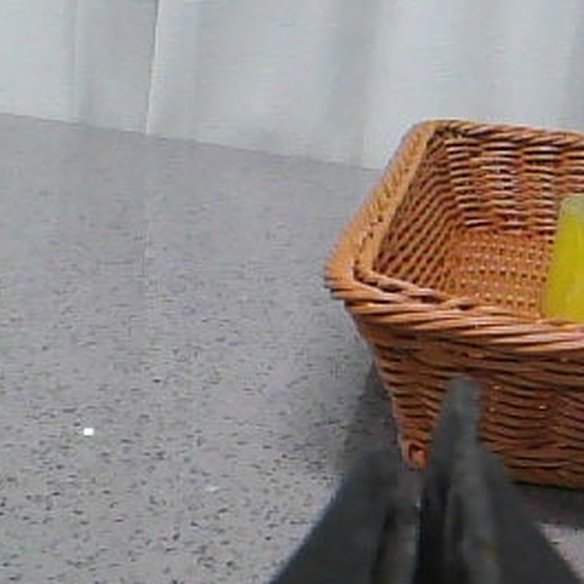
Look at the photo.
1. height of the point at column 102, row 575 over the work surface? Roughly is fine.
Its height is 0 centimetres.
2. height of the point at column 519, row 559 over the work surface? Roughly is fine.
It's 12 centimetres up.
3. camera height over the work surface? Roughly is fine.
It's 17 centimetres up.
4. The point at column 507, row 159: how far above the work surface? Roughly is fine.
Its height is 5 centimetres.
